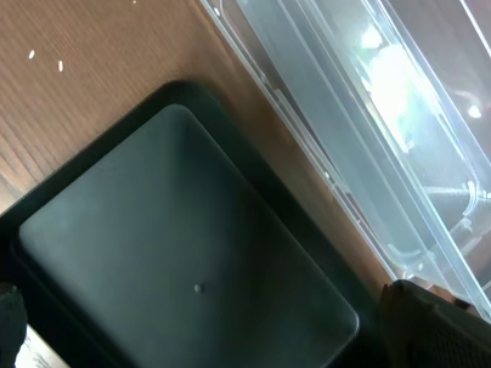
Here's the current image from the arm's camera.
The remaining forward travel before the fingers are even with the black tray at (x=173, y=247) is 17.2 cm.
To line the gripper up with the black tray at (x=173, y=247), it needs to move 2.1 cm to the left.
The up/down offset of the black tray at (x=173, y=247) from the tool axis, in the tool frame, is 11.8 cm down.
